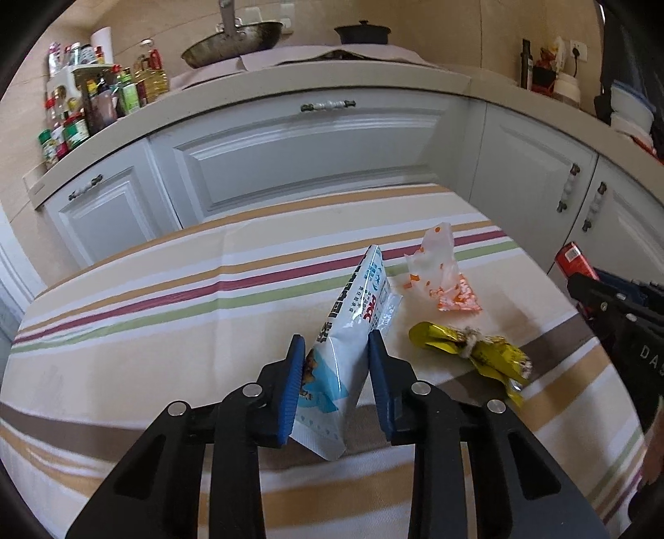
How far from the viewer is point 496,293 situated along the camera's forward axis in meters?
0.176

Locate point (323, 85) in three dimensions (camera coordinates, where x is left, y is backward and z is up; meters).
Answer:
(0.024, -0.409, 0.393)

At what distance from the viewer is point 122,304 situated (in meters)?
0.188

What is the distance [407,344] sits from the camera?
0.506ft

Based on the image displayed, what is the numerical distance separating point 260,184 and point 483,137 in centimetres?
60.1

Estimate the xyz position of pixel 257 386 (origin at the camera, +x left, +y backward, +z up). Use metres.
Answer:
(0.026, -0.078, -0.037)

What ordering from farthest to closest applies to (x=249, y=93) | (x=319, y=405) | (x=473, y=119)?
(x=473, y=119), (x=249, y=93), (x=319, y=405)

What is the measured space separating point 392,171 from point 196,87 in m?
0.520

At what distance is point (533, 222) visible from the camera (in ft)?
1.550

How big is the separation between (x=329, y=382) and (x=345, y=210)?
21.2 cm

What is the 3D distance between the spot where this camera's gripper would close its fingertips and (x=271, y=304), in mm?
72

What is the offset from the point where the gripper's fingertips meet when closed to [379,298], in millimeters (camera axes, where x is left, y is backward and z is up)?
(-22, 2, 24)

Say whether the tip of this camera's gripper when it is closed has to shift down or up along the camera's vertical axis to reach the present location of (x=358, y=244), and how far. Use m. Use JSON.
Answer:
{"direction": "up", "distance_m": 0.065}

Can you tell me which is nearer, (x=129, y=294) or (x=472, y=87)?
(x=129, y=294)

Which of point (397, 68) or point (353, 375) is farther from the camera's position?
point (397, 68)

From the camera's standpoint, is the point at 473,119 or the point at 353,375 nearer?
the point at 353,375

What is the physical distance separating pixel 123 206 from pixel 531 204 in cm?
97.0

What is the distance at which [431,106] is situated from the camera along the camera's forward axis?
505mm

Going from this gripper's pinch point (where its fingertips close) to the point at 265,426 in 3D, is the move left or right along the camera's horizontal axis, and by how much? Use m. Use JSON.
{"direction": "left", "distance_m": 0.021}

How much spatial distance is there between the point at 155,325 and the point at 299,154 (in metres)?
0.477

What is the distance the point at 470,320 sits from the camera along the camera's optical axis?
162mm

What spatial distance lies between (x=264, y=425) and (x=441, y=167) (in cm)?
77.0

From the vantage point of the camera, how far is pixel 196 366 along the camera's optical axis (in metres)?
0.147

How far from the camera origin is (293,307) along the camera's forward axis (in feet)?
0.593

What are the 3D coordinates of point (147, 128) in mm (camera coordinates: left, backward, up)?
(378, -339, 301)

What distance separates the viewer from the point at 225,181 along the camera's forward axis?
0.508 meters

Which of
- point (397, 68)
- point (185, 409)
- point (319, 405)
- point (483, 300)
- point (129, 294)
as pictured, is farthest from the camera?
point (397, 68)
